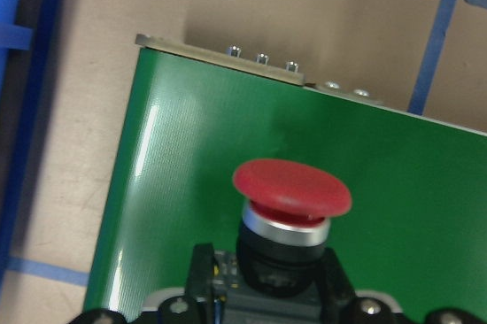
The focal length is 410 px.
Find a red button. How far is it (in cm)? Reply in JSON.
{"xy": [282, 185], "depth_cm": 14.1}
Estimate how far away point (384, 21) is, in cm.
25.4
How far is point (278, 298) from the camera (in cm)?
12.7
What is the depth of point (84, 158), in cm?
26.7
